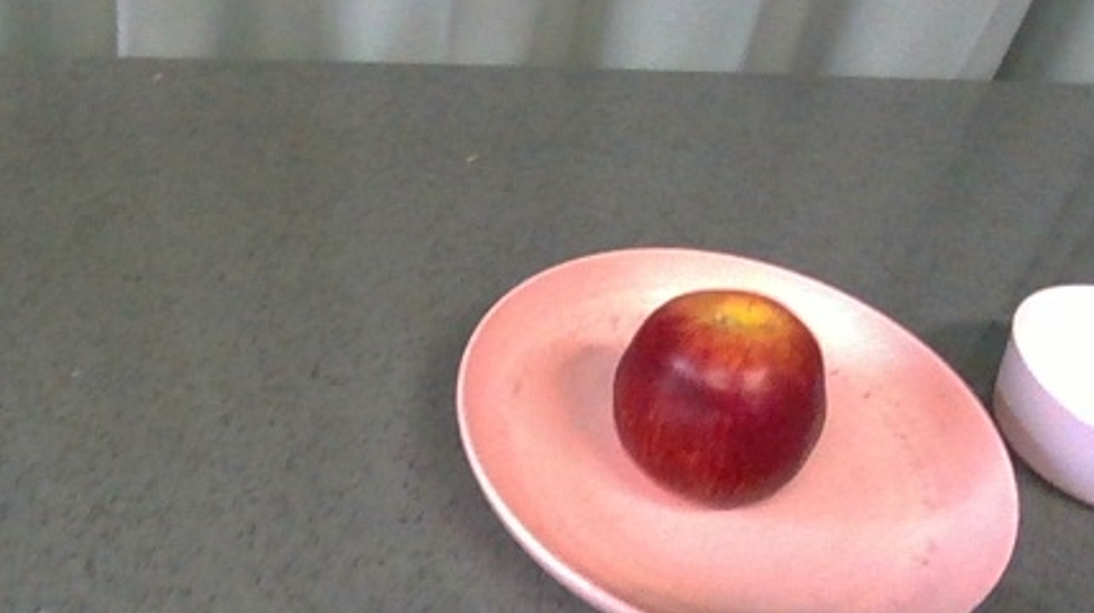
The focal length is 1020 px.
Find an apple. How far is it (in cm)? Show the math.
Pixel: (719, 376)
Edge pixels: (719, 289), (719, 507)
Apparent size = 507 - 289 = 218 px
Actual size ≈ 8.2 cm
Depth = focal length · actual size / apparent size = 1020 · 8.2 / 218 = 38.4 cm
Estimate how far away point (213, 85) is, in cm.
62.9
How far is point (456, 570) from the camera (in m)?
0.371
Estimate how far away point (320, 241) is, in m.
0.515
